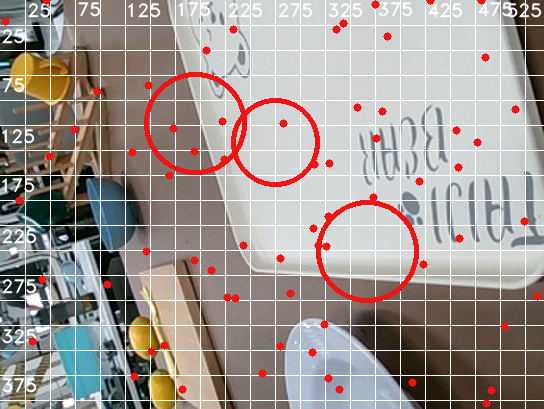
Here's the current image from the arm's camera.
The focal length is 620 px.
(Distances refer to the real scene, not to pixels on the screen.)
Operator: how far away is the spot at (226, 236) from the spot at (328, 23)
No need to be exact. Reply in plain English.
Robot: Estimated: 34 cm.
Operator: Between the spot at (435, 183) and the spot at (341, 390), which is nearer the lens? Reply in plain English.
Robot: Going with the spot at (435, 183).
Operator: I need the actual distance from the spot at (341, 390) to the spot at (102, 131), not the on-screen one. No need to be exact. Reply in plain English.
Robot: About 79 cm.
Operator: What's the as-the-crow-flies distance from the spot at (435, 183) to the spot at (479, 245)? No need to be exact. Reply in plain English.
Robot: Best guess: 4 cm.
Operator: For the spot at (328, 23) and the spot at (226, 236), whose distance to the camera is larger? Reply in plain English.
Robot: The spot at (226, 236).
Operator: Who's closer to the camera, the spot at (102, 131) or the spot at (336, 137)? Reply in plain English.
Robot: The nearer one is the spot at (336, 137).
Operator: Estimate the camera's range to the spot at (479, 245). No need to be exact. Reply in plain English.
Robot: About 28 cm from the camera.
